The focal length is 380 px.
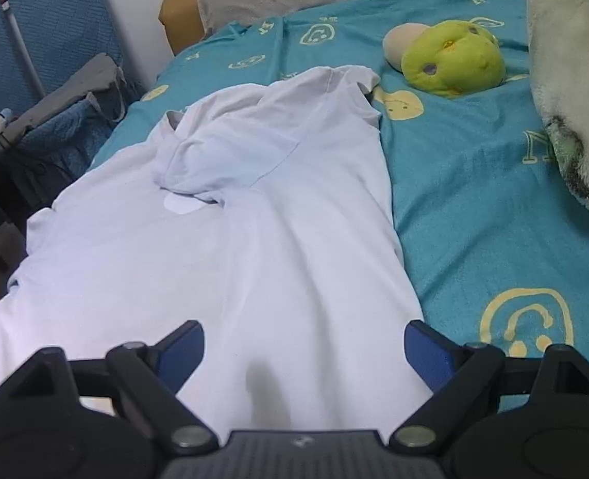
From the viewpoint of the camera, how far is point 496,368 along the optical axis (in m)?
0.08

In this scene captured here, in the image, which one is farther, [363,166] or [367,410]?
[363,166]

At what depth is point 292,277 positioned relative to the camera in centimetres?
23.5

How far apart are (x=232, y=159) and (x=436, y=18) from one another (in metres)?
0.62

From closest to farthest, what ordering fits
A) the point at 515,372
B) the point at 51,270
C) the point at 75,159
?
the point at 515,372 → the point at 51,270 → the point at 75,159

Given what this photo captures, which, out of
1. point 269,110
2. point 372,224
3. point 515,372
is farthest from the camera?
point 269,110

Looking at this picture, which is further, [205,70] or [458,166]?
[205,70]

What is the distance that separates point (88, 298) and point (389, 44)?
50.0 cm

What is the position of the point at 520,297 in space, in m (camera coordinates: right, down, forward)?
(0.144, 0.038, 0.213)

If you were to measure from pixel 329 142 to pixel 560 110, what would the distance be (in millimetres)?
210

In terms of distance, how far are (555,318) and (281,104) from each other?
354 millimetres

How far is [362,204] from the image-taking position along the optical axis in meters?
0.27

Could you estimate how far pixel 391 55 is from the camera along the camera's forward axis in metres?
0.49

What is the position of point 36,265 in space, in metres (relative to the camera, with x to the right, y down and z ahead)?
(-0.303, 0.031, 0.373)

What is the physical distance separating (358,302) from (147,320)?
154 mm

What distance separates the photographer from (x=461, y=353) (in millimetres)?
96

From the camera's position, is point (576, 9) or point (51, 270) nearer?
point (576, 9)

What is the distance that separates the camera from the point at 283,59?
25.06 inches

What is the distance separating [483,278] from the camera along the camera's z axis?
9.05 inches

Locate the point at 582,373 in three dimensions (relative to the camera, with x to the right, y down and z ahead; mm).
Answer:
(67, 32, 66)

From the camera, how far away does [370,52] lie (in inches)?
22.24

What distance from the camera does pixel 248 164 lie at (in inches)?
14.21

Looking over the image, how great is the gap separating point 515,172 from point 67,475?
35.5 centimetres
